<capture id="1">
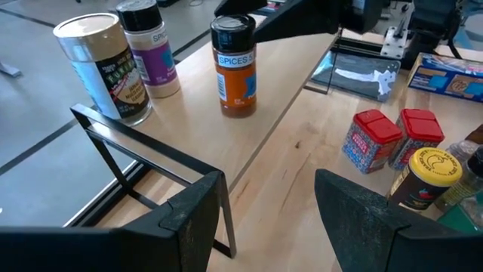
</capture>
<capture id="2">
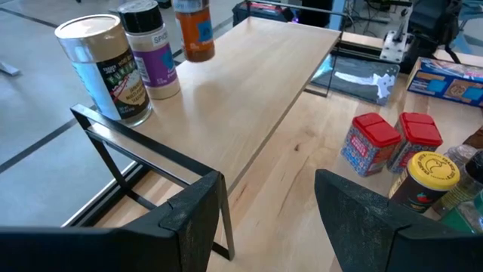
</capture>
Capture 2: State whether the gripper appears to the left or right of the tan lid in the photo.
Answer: Right
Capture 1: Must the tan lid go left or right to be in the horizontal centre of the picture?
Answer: Right
